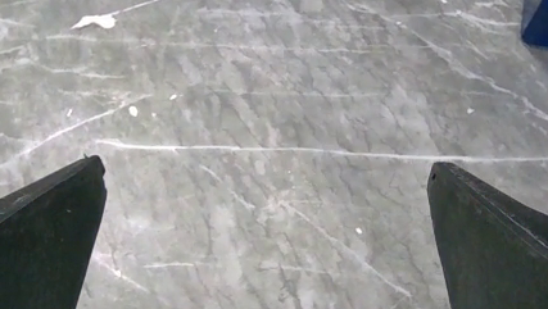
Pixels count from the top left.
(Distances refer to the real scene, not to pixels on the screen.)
Question: Tell me the distance between the spot at 93,3 and the spot at 445,73.
Answer: 10.5 inches

Question: From where this photo was taken, how far away is the spot at 445,73?
Answer: 14.5 inches

Question: Please report the distance between the lens and the spot at 385,228.
Answer: 13.4 inches

Question: Depth of the spot at 324,54 from the viewer?
Answer: 15.1 inches

Question: Does the gap between the lens and the spot at 80,3 exceed 7 inches?
Answer: yes

Question: How far is the spot at 205,153 from where the picture was taken?
Answer: 14.5 inches

Question: Does the spot at 93,3 or the spot at 349,271 sit farther from the camera?
Answer: the spot at 93,3

